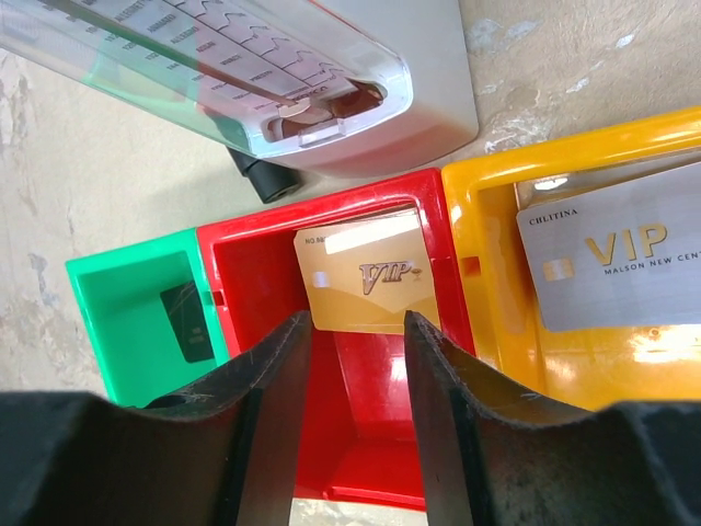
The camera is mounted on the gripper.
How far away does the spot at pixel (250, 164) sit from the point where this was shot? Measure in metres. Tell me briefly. The depth at the spot at pixel (250, 164) is 0.24m.
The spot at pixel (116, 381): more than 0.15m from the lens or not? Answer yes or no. yes
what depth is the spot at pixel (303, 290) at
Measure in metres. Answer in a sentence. In this image, the depth of the spot at pixel (303, 290) is roughly 0.25m.
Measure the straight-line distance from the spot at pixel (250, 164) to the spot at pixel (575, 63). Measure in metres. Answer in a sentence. From the spot at pixel (250, 164) to the spot at pixel (575, 63) it is 0.17m.
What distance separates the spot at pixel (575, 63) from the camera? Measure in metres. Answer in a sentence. The estimated depth of the spot at pixel (575, 63) from the camera is 0.18m.
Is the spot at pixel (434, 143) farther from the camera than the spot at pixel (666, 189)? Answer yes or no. yes
